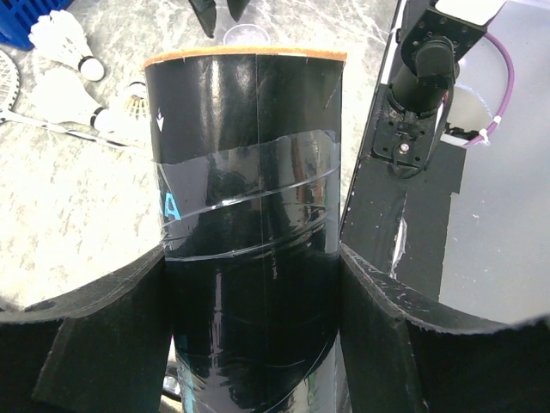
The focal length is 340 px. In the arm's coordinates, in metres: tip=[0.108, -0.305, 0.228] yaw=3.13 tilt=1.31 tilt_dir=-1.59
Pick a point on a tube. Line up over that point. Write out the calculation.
Tube: at (248, 172)
Where the gripper would land: (260, 248)
Error right in the picture ≈ -0.003 m
Error up in the picture ≈ 0.002 m
Picture right, in the arm's axes = (cos(yaw), sin(yaw)) = (cos(3.13), sin(3.13)) = (-1.000, 0.012)
Picture up, in the arm's axes = (-sin(yaw), cos(yaw)) = (-0.012, -1.000)
Move = error right × picture right + error up × picture up = -0.003 × (-1.000, 0.012) + 0.002 × (-0.012, -1.000) = (0.003, -0.002) m
Goal = tip + move = (0.108, -0.305) + (0.003, -0.002) = (0.111, -0.307) m
Length of the move = √(0.003² + (-0.002)²) = 0.004 m
Lined up to begin with (within 0.02 m)? 0.004 < 0.02, so yes
